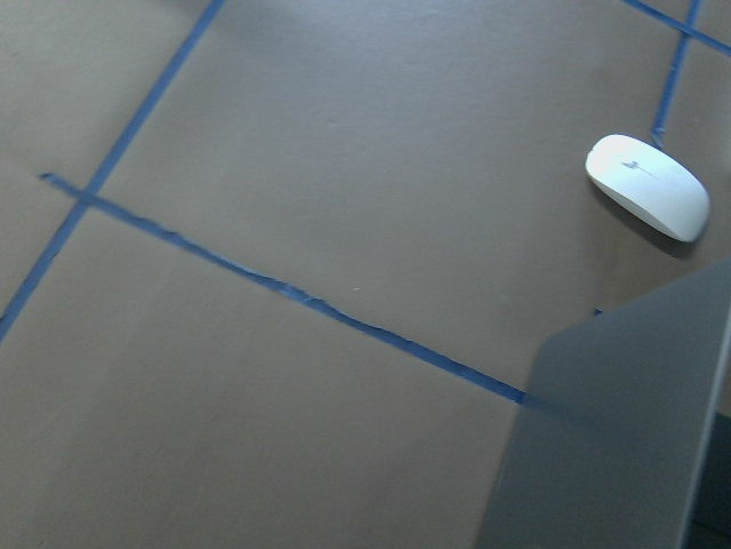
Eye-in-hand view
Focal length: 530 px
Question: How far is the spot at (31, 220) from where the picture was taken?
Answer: It's about 38.6 centimetres away.

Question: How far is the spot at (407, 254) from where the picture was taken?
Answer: It's about 41.8 centimetres away.

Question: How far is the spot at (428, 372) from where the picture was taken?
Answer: It's about 39.7 centimetres away.

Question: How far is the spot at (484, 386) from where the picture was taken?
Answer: It's about 39.9 centimetres away.

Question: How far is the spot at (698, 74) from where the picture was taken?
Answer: It's about 50.1 centimetres away.

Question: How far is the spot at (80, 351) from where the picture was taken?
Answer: It's about 36.9 centimetres away.

